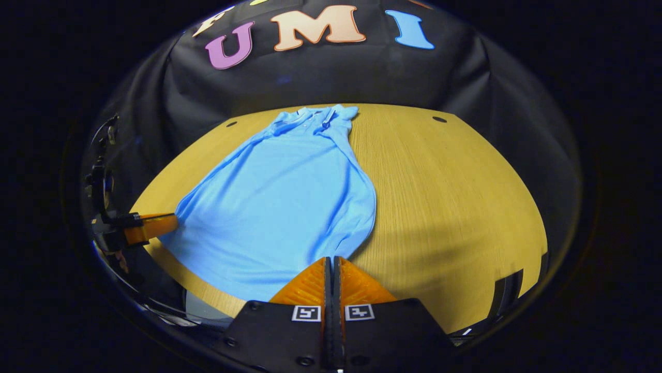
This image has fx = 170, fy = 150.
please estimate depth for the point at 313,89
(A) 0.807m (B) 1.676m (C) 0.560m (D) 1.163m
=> C
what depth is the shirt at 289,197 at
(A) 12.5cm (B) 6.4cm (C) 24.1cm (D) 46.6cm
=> C
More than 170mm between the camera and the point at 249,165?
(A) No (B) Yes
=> B
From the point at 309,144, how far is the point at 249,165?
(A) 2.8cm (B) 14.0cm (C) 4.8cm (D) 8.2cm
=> B
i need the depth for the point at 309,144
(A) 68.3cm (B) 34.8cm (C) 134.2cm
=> B
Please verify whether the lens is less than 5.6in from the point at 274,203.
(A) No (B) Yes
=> A
